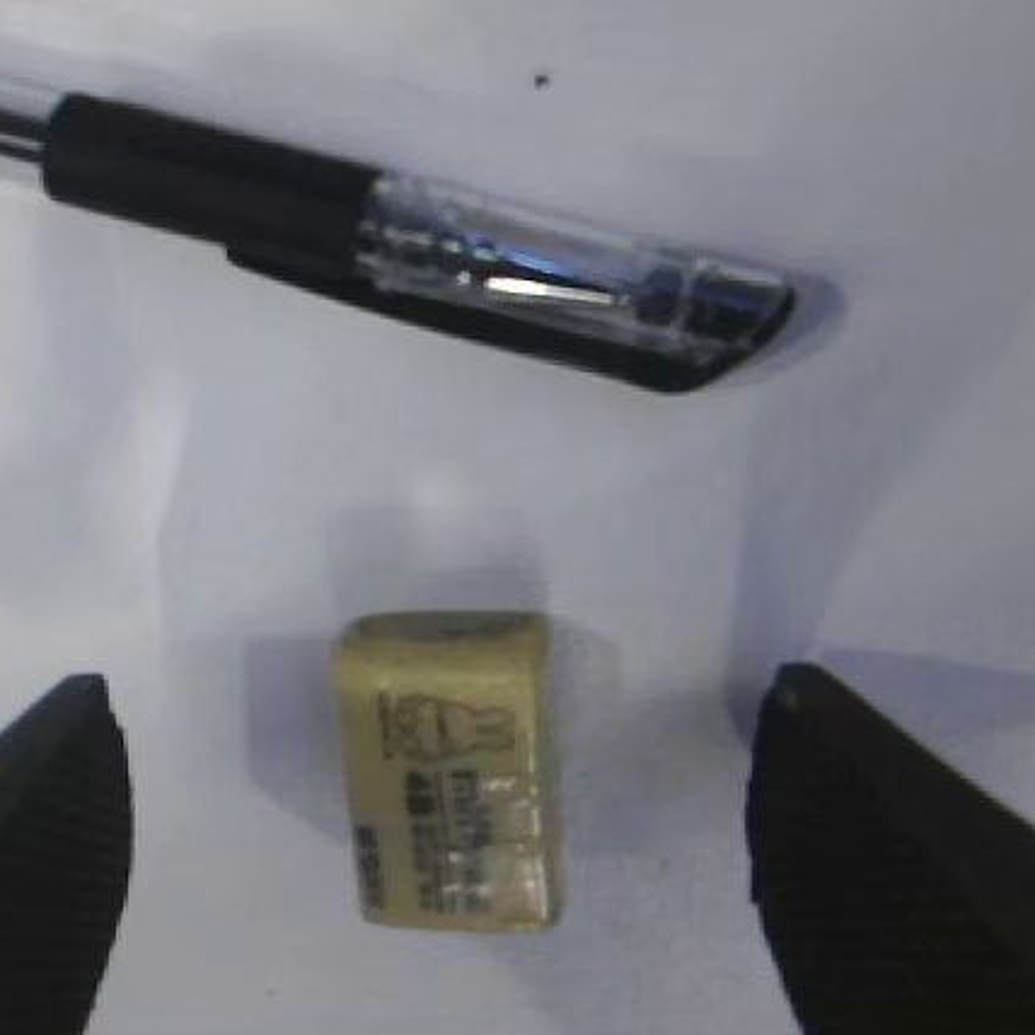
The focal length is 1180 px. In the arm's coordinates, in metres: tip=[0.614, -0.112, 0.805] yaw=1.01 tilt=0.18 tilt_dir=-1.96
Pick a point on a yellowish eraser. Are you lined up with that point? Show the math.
Yellowish eraser: at (446, 731)
Where the gripper would land: (430, 702)
Offset right in the image ≈ 0.002 m
Offset up in the image ≈ -0.002 m
Image right, in the arm's axes = (cos(yaw), sin(yaw)) = (cos(1.01), sin(1.01)) = (0.532, 0.847)
Image up, in the arm's axes = (-sin(yaw), cos(yaw)) = (-0.847, 0.532)
Move = offset right · image right + offset up · image up = 0.002 · (0.532, 0.847) + (-0.002) · (-0.847, 0.532) = (0.003, 0.001) m
New position = tip + move = (0.614, -0.112) + (0.003, 0.001) = (0.617, -0.111) m
Length of the move = √(0.003² + 0.001²) = 0.003 m
Lined up (within 0.02 m)? 0.003 < 0.02, so yes
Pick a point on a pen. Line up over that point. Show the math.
Pen: at (441, 257)
Where the gripper would land: (430, 702)
Offset right in the image ≈ 0.000 m
Offset up in the image ≈ 0.045 m
Image right, in the arm's axes = (cos(yaw), sin(yaw)) = (cos(1.01), sin(1.01)) = (0.532, 0.847)
Image up, in the arm's axes = (-sin(yaw), cos(yaw)) = (-0.847, 0.532)
Move = offset right · image right + offset up · image up = 0.000 · (0.532, 0.847) + 0.045 · (-0.847, 0.532) = (-0.038, 0.024) m
New position = tip + move = (0.614, -0.112) + (-0.038, 0.024) = (0.576, -0.088) m
Length of the move = √((-0.038)² + 0.024²) = 0.045 m
Lined up to begin with (within 0.02 m)? 0.045 ≥ 0.02, so no
